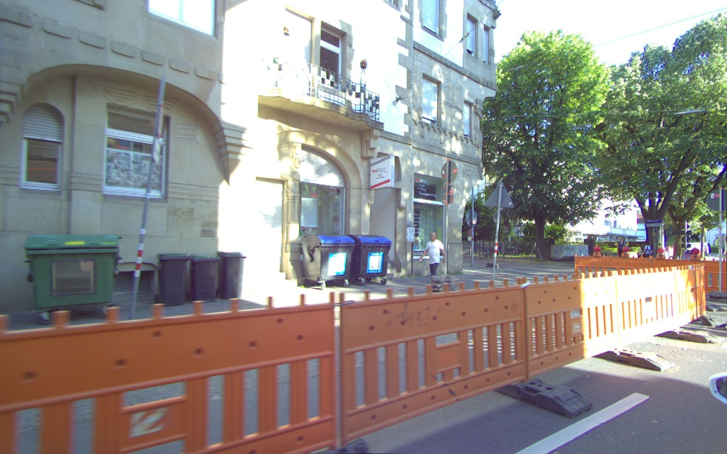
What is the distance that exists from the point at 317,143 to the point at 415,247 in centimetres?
587

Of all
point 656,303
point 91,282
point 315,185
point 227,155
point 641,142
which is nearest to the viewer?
point 656,303

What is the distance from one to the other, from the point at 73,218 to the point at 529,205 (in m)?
23.3

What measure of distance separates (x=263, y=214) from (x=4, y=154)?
17.5ft

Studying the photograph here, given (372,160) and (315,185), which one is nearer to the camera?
(372,160)

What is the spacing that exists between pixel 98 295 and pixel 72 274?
53 centimetres

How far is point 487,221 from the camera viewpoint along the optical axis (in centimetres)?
3569

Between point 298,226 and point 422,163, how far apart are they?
5.45m

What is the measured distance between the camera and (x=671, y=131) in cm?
2379

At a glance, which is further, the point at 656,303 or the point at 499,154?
the point at 499,154

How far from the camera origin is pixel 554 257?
1056 inches

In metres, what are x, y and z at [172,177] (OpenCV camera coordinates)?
(-4.43, -1.16, 8.54)

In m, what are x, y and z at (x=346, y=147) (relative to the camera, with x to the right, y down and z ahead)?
(-0.63, -2.54, 11.96)

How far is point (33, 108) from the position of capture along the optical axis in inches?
286

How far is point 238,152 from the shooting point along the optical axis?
903 centimetres

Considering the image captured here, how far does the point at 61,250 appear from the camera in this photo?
20.4 ft

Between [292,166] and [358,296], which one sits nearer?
[358,296]

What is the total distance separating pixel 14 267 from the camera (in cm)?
685

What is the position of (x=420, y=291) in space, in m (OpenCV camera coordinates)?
(1.45, 1.59, 10.01)

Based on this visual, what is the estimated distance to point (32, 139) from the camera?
7.27m

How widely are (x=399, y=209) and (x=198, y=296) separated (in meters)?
7.81

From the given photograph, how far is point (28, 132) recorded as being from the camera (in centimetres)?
723

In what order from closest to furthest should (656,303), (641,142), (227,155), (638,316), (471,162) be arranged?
(638,316), (656,303), (227,155), (471,162), (641,142)
